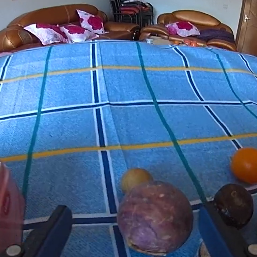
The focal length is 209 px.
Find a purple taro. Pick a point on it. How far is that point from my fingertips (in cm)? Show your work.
Where the fingertips would meet: at (134, 207), depth ≈ 13.1 cm
Purple taro: at (155, 219), depth ≈ 11.1 cm
Forward = object depth - fingertip depth = 11.1 - 13.1 = -2.0 cm
Right of the fingertips ≈ 1.1 cm
Down from the fingertips ≈ 0.2 cm
Distance = √(forward² + right² + down²) = √((-2.0)² + 1.1² + 0.2²) = 2.3 cm
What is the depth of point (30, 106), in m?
0.251
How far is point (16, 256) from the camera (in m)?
0.063
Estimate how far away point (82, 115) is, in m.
0.247
